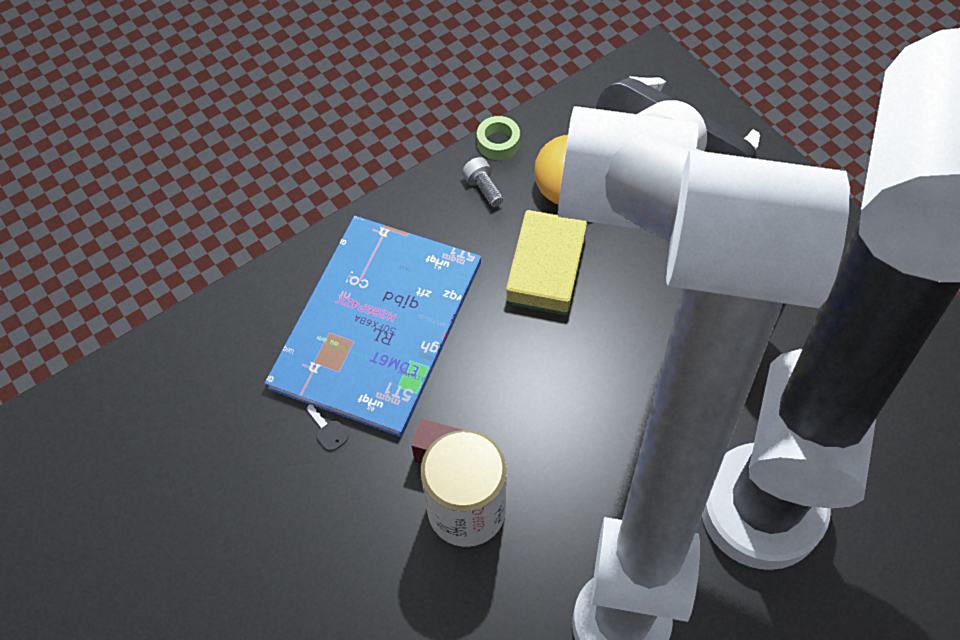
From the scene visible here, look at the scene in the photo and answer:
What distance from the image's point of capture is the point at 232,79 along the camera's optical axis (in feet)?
7.55

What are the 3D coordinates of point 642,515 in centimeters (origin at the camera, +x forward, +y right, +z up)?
(68.3, 10.6, -12.7)

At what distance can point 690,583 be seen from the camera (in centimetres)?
74.8

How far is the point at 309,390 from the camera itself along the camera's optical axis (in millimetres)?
1046

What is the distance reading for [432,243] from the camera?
1.13 metres

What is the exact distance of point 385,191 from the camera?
3.872 ft

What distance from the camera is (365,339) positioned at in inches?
42.24

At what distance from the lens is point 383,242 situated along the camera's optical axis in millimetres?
1130

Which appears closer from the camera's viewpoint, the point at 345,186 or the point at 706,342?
the point at 706,342

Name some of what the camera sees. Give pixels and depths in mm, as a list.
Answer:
- key (329, 431): 1036 mm

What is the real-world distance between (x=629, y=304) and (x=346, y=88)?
4.432 ft

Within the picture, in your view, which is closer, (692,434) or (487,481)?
(692,434)

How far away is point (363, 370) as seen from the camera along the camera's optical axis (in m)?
1.06

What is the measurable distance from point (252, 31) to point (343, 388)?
1.55 m

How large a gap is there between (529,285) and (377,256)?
0.17 meters

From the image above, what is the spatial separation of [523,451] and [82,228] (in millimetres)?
1412

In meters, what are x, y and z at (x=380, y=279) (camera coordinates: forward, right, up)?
(1.107, -0.105, 0.043)

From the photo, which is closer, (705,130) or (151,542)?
(705,130)
